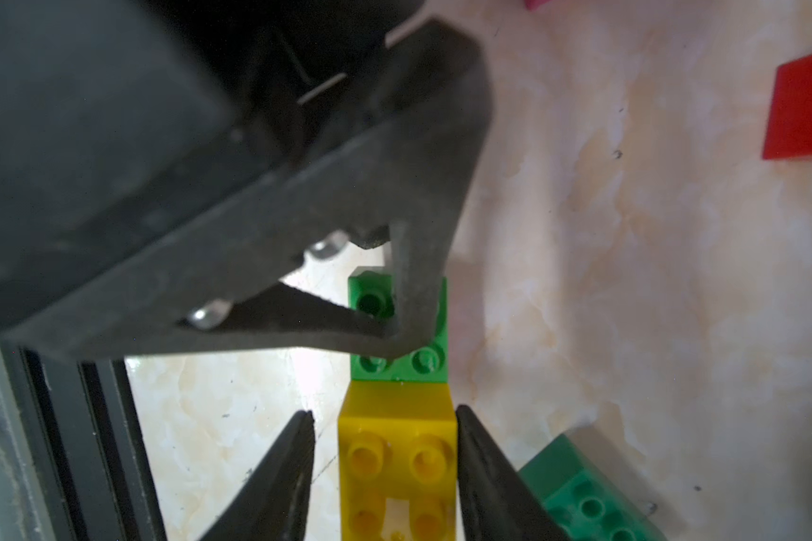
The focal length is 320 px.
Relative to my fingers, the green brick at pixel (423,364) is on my right.
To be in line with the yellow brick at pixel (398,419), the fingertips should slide 0.3 centimeters right.
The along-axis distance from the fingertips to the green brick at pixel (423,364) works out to 1.1 centimeters.
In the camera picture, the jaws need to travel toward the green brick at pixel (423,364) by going up.
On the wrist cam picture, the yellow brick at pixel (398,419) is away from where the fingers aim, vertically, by 1.4 centimeters up.
